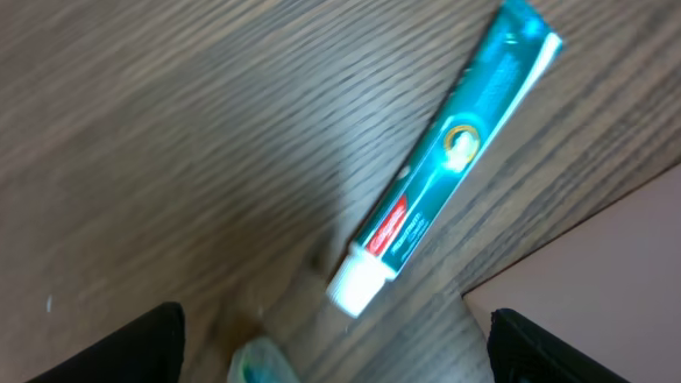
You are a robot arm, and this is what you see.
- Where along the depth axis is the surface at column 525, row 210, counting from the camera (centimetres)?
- Its depth is about 16.7 cm.
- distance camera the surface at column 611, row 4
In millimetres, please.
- About 168 mm.
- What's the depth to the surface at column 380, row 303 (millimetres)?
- Roughly 163 mm.
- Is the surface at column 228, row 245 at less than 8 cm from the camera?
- no
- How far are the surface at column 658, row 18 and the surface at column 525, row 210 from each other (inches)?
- About 4.2 in, straight-line.
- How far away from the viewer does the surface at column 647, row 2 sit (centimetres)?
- About 16.9 cm.
